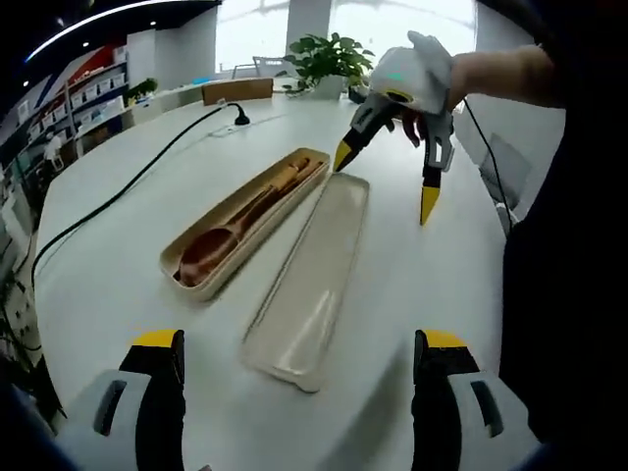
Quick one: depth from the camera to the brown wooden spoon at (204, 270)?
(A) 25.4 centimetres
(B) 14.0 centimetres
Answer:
B
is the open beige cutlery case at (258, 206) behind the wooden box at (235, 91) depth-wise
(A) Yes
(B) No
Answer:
B
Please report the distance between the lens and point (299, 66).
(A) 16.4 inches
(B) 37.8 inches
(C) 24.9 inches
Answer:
C
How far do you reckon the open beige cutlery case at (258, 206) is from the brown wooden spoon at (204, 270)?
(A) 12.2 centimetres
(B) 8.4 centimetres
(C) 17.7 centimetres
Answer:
B
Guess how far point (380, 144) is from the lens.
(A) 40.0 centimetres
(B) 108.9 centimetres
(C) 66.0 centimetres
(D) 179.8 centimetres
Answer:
A
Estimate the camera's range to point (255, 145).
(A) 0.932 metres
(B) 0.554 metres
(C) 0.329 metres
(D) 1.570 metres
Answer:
C
